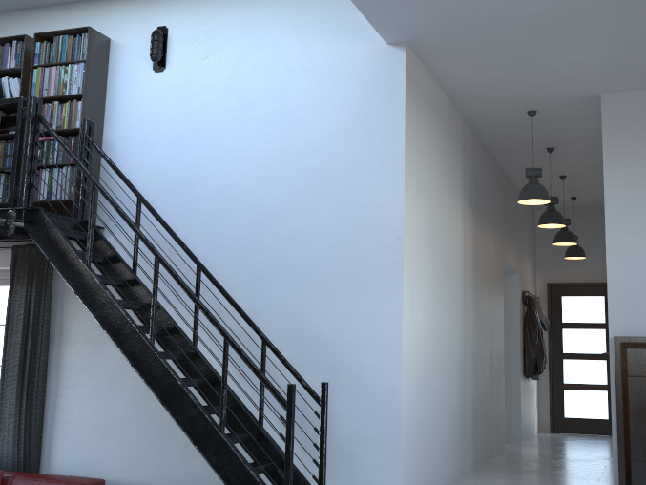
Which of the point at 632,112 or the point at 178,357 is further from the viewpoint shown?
the point at 632,112

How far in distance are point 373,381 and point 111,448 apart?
218 centimetres

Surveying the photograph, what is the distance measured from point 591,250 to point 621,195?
5746 millimetres

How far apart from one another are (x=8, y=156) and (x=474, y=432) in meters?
4.85

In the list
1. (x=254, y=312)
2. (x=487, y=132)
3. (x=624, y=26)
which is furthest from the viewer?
(x=487, y=132)

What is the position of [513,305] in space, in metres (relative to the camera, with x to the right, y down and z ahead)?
(2.51, 0.82, 11.10)

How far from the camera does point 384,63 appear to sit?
6.23m

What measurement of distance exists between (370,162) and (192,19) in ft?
6.68

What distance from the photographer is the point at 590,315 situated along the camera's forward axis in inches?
489

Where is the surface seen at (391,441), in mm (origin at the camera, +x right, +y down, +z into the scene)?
(471, 1356, 5830)

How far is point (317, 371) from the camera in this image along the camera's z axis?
609 cm

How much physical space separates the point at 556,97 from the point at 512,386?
188 inches

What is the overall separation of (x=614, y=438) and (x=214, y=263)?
3487 millimetres

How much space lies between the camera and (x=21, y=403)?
6.85m

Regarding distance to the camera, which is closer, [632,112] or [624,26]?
[624,26]

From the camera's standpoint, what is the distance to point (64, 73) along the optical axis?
696 cm

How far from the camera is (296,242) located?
6.29 meters

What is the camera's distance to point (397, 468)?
5.79 m

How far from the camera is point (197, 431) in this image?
214 inches

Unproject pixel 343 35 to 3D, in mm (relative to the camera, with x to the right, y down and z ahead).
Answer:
(153, -1577, 6388)

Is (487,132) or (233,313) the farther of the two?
(487,132)

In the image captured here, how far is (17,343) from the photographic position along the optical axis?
6.95 metres

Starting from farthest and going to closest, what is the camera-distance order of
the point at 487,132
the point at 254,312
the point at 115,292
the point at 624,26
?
the point at 487,132 → the point at 115,292 → the point at 254,312 → the point at 624,26
